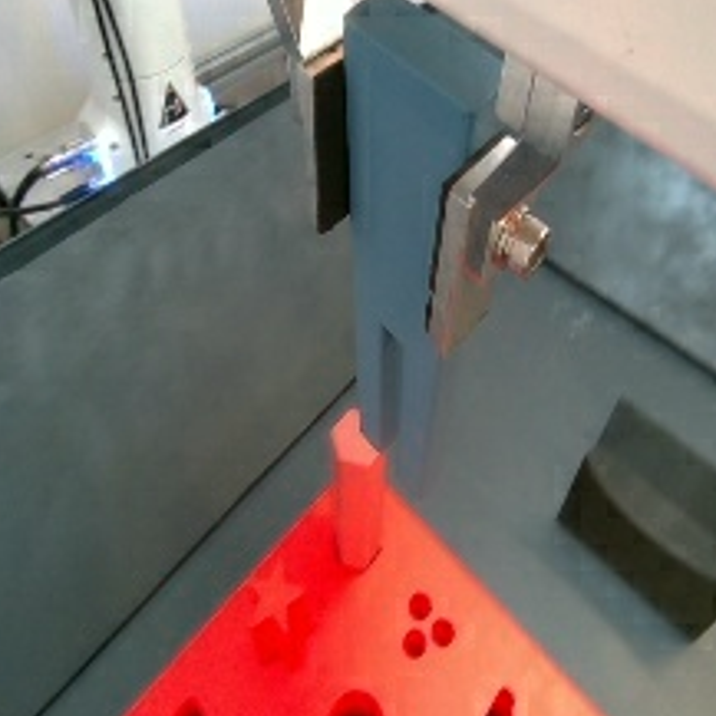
Q1. Taking depth into account, what's the distance between the surface at <325, 331> and the surface at <232, 559>?
A1. 17.8 centimetres

Q2. Is the surface at <265, 70> farther from the camera than the surface at <232, 559>, or is it the other way around?
A2. The surface at <265, 70>

Q3. the depth at the surface at <325, 331>?
A3. 50.2 centimetres

Q4. Looking at this photo, what's the depth of the surface at <691, 532>?
A4. 43.7 centimetres

Q5. I'm trying to tell which is farther from the camera, the surface at <64, 67> or the surface at <70, 608>.
A5. The surface at <64, 67>

Q6. Compute the norm of the vector from the surface at <433, 123> to the surface at <70, 608>.
A6. 38.7 centimetres

Q7. From this vantage point, how far off is the surface at <433, 123>?
A7. 11.8 centimetres

